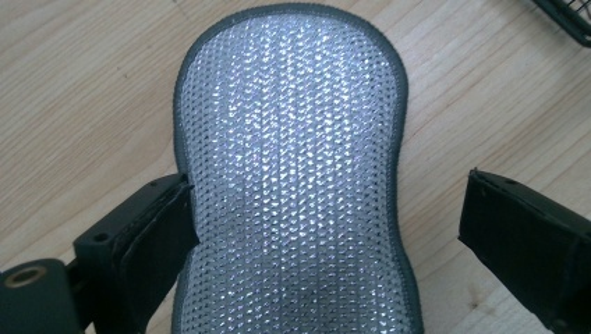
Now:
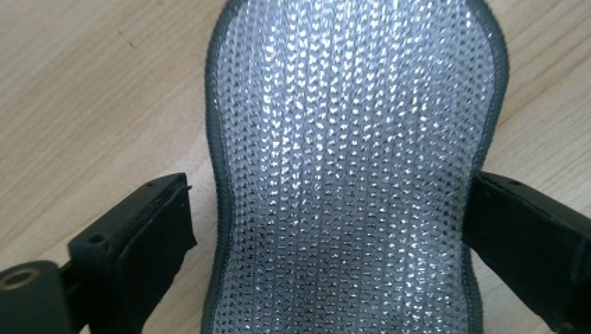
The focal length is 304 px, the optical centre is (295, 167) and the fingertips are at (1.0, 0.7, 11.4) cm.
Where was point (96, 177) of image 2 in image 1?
[86, 178]
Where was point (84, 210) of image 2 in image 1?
[73, 205]
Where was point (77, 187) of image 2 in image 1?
[70, 186]
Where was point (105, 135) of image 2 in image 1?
[97, 145]
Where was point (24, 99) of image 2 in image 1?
[41, 117]
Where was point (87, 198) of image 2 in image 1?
[77, 195]
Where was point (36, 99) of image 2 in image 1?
[51, 117]
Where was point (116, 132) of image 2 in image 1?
[106, 142]
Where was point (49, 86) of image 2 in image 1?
[61, 108]
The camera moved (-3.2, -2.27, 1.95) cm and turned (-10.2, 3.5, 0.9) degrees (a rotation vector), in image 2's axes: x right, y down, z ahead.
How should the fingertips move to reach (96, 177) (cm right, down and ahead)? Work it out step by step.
Match in image 1: (86, 178)
Lens distortion: small
Without the rotation = (86, 178) rotated by (10.2, -3.5, -0.9) degrees = (55, 126)
Disparity in y = 126 − 177 = -51 px
Pixels from centre = 126 − 167 = -41 px
Depth = (focal length × move down − pixels from centre × move ahead) / disparity = (304 × (-2.27) − (-41) × 1.95) / (-51) = (-690.08 − (-79.95)) / (-51) = -610.13 / (-51) = 12.0 cm
Right of the camera = (x − centre x) × depth / focal length = (96 − 295) × 12.0 / 304 = -7.9 cm
Down from the camera = (y − centre y) × depth / focal length = (177 − 167) × 12.0 / 304 = 0.4 cm
From the fingertips = (right, down, depth) − fingertips = (-7.9, 0.4, 12.0) − (1.0, 0.7, 11.4) = (-8.9, -0.3, 0.6) cm
Between the fingers? no
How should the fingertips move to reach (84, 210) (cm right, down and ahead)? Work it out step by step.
Match in image 1: (73, 205)
Lens distortion: small
Without the rotation = (73, 205) rotated by (10.2, -3.5, -0.9) degrees = (45, 155)
Disparity in y = 155 − 210 = -55 px
Pixels from centre = 155 − 167 = -12 px
Depth = (focal length × move down − pixels from centre × move ahead) / disparity = (304 × (-2.27) − (-12) × 1.95) / (-55) = (-690.08 − (-23.4)) / (-55) = -666.68 / (-55) = 12.1 cm
Right of the camera = (x − centre x) × depth / focal length = (84 − 295) × 12.1 / 304 = -8.4 cm
Down from the camera = (y − centre y) × depth / focal length = (210 − 167) × 12.1 / 304 = 1.7 cm
From the fingertips = (right, down, depth) − fingertips = (-8.4, 1.7, 12.1) − (1.0, 0.7, 11.4) = (-9.4, 1.0, 0.7) cm
Between the fingers? no
